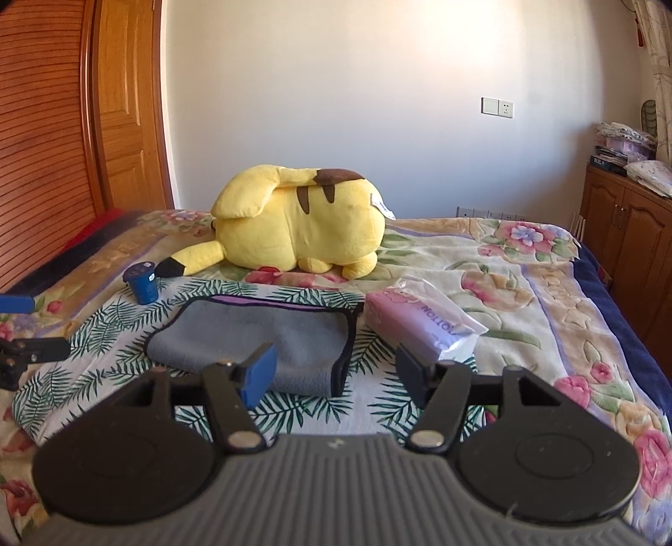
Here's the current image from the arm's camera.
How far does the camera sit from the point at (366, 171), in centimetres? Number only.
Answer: 155.9
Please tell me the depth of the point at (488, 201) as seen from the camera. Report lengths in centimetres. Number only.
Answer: 147.7
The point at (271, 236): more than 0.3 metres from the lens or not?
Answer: yes
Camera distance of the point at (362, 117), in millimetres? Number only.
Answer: 1423
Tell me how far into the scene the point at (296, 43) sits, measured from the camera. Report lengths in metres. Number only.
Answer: 1.273
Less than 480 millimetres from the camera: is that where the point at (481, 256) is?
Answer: no
